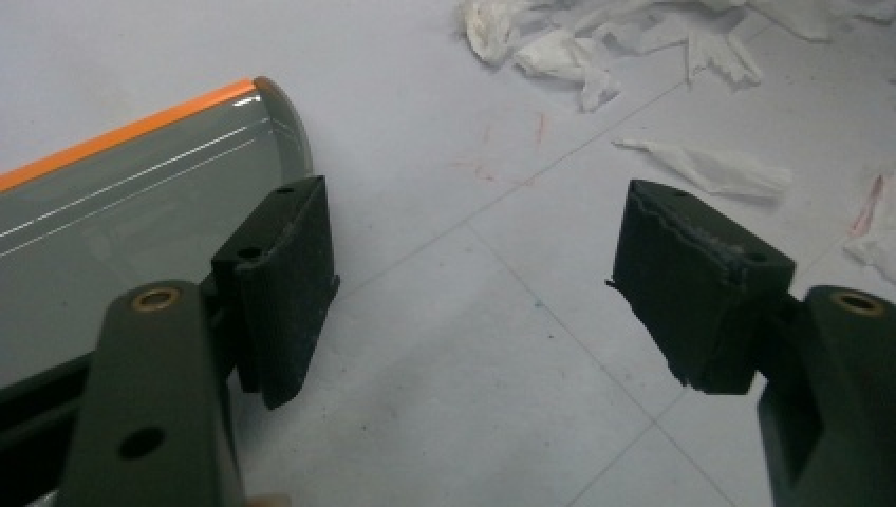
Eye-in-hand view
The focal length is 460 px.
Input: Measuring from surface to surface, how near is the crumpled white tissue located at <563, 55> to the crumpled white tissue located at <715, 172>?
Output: about 2.4 centimetres
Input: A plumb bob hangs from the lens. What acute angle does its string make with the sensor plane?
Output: about 60 deg
